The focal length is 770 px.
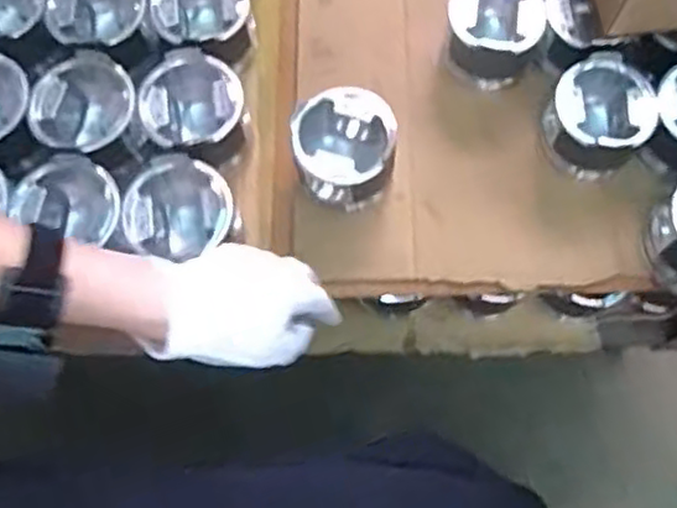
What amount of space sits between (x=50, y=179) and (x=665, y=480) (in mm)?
848

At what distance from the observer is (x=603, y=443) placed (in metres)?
1.06

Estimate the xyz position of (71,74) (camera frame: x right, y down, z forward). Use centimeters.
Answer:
(-26.3, -17.8, 77.3)

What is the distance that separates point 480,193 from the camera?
2.679 feet

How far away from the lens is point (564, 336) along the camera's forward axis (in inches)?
34.28

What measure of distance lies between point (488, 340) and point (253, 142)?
1.121 feet

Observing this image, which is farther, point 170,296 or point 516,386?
point 516,386

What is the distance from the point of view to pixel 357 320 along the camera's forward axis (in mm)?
878

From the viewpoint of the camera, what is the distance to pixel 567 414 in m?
1.08

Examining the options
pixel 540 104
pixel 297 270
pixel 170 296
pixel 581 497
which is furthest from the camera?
pixel 581 497

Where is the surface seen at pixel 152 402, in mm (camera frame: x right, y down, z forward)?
(-253, 202, 1113)

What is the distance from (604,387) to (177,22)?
2.437ft

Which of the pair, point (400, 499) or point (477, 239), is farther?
point (477, 239)

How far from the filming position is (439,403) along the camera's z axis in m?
1.11

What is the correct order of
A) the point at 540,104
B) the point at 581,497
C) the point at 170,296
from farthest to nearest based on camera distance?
the point at 581,497 > the point at 540,104 > the point at 170,296

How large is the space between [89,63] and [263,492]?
47.0 centimetres

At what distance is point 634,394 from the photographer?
1.06 meters

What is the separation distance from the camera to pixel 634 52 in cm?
75.5

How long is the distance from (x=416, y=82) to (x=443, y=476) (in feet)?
1.50

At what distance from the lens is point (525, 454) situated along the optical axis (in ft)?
3.55

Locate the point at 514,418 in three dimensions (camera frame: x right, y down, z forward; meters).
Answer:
(0.248, 0.230, 1.094)

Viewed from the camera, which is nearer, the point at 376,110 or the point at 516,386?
the point at 376,110

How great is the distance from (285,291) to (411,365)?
60.2 cm
